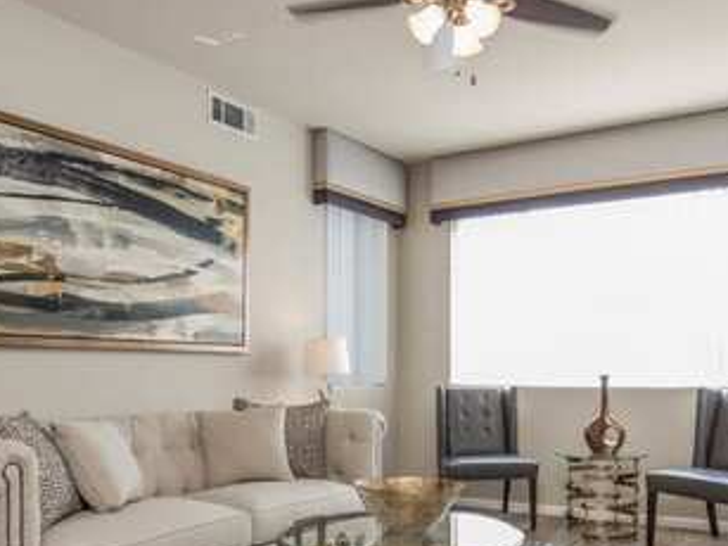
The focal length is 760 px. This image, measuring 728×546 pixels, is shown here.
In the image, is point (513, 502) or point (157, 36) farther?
point (513, 502)

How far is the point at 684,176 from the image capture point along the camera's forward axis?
15.9ft

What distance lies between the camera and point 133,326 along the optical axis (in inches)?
155

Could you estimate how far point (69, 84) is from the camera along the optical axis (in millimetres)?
3812

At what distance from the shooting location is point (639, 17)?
3589 mm

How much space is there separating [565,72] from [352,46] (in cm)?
119

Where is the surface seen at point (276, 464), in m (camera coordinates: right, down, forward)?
(-0.44, 0.98, 3.85)

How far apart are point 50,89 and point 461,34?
206 centimetres

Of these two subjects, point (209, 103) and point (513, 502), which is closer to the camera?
point (209, 103)

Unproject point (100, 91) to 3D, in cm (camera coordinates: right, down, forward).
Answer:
(-128, -87, 395)

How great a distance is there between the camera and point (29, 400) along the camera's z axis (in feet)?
11.4

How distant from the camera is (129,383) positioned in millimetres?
3924

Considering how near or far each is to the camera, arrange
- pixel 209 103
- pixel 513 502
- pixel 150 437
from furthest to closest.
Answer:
pixel 513 502 > pixel 209 103 > pixel 150 437

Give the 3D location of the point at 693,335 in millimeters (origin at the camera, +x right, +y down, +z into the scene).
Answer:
(2179, 417, 4863)

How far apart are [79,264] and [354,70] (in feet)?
5.79

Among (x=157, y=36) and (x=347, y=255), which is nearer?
(x=157, y=36)

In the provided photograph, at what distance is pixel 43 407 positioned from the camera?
354 cm

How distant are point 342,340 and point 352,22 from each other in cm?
197

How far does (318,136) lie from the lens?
5.27 m

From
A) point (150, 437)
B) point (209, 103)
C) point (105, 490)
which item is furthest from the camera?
point (209, 103)

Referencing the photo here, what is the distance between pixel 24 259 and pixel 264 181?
1.71 metres

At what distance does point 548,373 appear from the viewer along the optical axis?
5.45 m

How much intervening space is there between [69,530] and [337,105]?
300 cm
